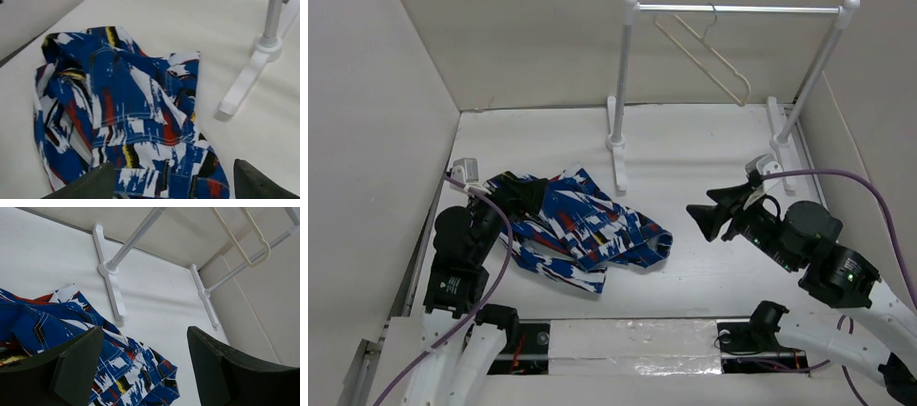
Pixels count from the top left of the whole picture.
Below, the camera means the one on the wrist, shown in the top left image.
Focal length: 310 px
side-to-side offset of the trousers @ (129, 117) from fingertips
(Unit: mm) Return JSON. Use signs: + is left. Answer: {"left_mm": 82}
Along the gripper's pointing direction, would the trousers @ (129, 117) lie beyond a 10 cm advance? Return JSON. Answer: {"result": true}
